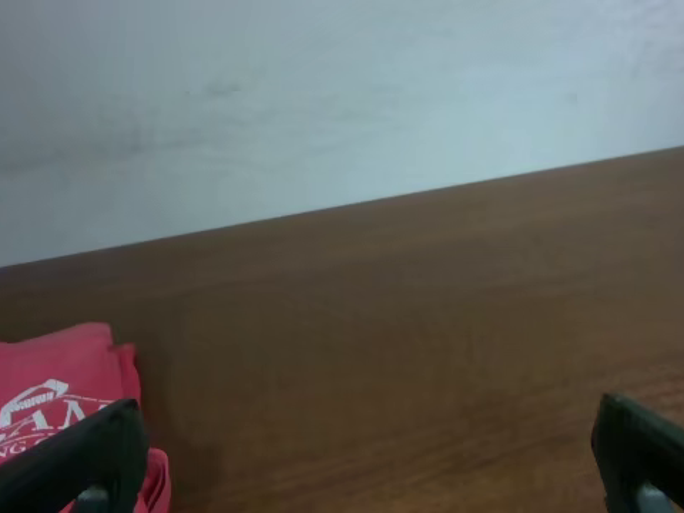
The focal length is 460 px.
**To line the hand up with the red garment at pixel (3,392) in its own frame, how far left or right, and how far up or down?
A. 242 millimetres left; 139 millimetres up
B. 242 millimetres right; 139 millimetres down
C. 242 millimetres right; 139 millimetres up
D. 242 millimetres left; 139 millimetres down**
D

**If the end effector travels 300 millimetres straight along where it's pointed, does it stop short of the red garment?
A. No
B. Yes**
A

